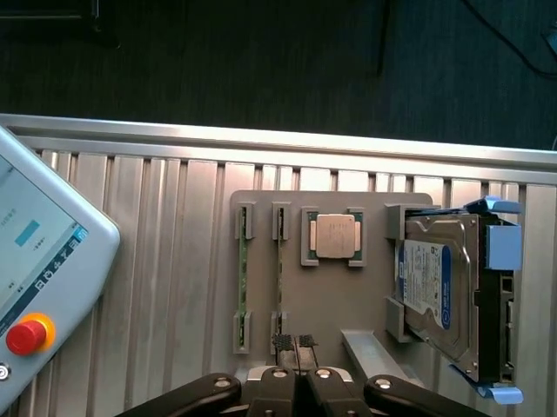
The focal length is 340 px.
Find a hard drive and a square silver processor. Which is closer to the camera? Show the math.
Hard drive: pixel (457, 299), depth ≈ 22.3 cm
Square silver processor: pixel (335, 229), depth ≈ 33.8 cm
Comparison: 22.3 < 33.8
Closer: hard drive
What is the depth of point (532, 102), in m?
1.241
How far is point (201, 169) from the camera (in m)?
0.365
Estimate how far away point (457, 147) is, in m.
0.362
